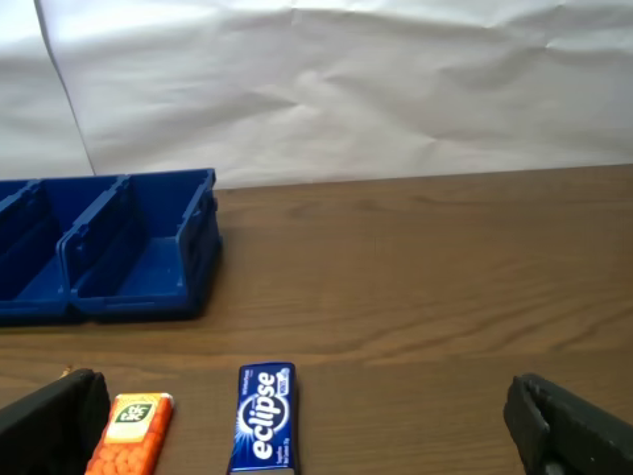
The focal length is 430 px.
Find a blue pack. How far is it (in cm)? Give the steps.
Location: (267, 407)
Edges: (236, 418), (296, 418)
Size in the image = 296 - 236 = 60 px
Actual size ≈ 3.6 cm
Depth = focal length * actual size / size in the image = 430 * 3.6 / 60 = 25.8 cm
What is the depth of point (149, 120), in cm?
56.3
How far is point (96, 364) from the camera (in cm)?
33.7
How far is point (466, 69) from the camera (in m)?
0.549
